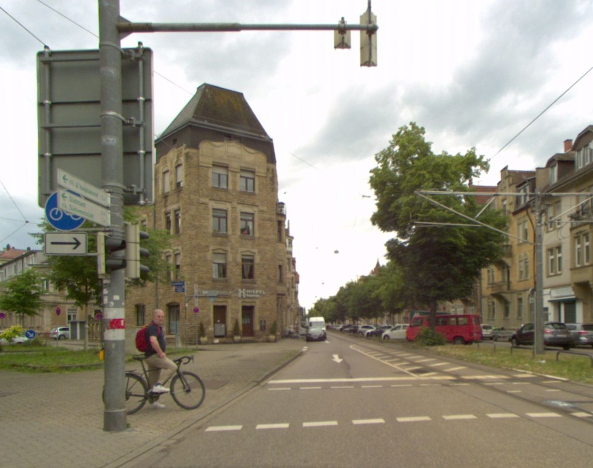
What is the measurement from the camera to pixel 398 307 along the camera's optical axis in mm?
33174

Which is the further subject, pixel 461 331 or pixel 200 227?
pixel 200 227

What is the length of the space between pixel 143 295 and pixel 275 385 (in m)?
30.5

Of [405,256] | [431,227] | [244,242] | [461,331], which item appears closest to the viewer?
[431,227]

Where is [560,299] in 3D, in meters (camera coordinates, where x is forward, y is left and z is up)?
(30.85, -20.30, -4.76)

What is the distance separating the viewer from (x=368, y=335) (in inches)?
1839

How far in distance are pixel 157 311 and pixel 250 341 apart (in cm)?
827

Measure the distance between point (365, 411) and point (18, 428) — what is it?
5755mm

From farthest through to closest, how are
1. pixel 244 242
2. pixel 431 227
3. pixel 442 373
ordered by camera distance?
pixel 244 242 → pixel 431 227 → pixel 442 373

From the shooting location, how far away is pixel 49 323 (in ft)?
191

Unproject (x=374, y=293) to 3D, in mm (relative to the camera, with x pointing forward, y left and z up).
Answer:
(39728, -7403, -5520)

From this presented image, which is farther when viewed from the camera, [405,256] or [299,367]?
[405,256]

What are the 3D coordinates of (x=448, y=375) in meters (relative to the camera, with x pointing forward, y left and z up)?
(12.82, -4.86, -4.43)

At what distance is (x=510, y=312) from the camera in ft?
128

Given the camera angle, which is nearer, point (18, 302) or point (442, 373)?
point (442, 373)

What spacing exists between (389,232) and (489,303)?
25.3 m

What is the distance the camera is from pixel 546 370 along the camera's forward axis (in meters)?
12.5

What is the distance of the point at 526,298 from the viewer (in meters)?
36.3

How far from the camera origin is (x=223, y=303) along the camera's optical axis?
114 ft

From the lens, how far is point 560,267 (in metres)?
34.5

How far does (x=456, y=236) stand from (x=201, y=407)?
1714cm

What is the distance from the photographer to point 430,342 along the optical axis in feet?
75.4

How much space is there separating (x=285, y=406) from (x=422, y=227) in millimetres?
15859
